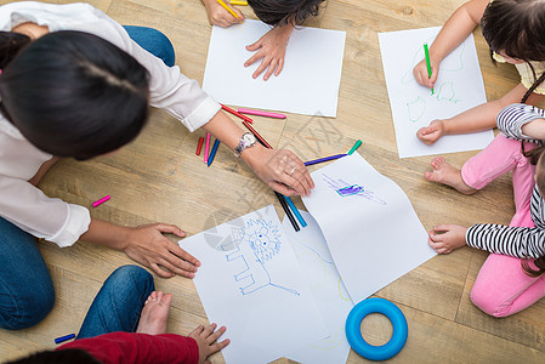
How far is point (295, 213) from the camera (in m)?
0.951
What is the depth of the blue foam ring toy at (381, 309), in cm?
89.8
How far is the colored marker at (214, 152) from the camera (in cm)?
99.6
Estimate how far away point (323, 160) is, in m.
0.979
